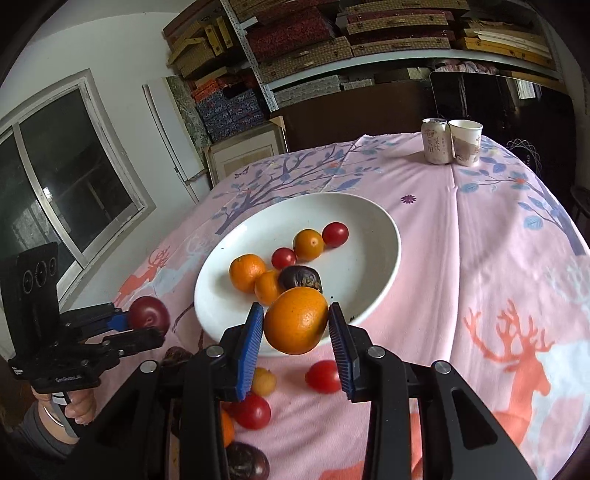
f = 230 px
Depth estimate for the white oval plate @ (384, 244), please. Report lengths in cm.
23.9 centimeters

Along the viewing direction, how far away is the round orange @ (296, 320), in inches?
4.2 inches

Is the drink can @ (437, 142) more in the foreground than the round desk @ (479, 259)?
nope

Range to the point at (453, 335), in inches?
6.0 inches

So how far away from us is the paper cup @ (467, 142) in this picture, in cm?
30.2 centimeters

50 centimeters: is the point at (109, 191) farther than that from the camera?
yep

